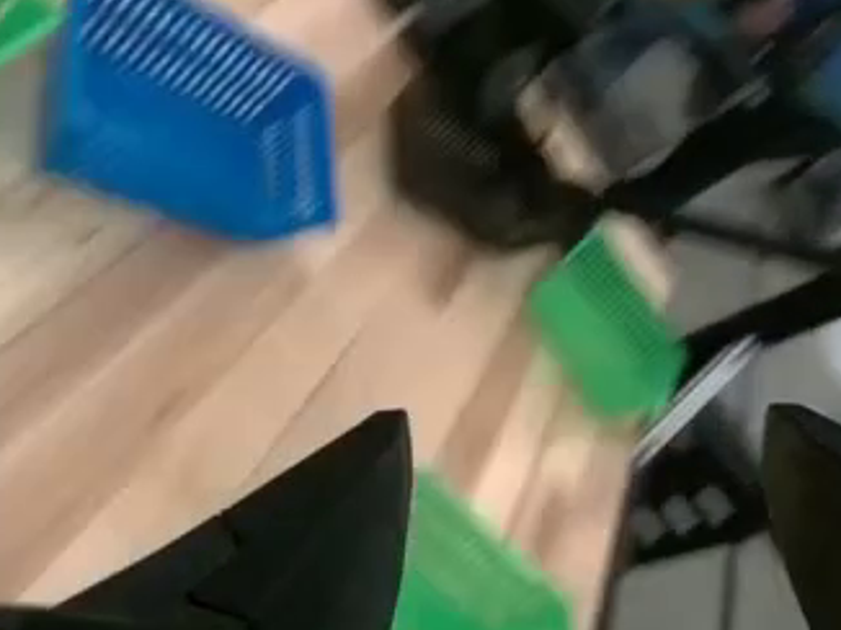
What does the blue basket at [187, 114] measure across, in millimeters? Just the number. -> 152
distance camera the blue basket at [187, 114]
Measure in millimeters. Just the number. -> 480
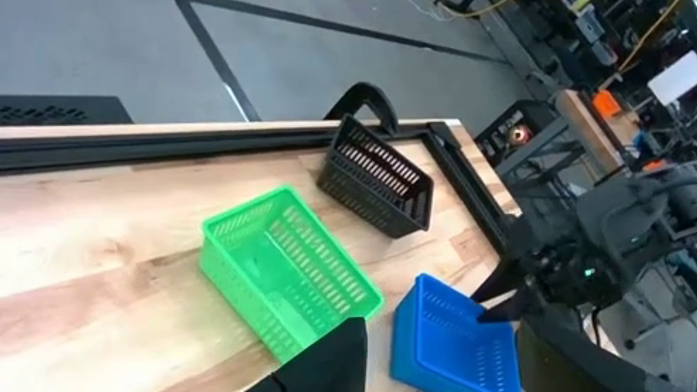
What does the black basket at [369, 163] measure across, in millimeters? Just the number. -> 162
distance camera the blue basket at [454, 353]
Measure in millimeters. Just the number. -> 556
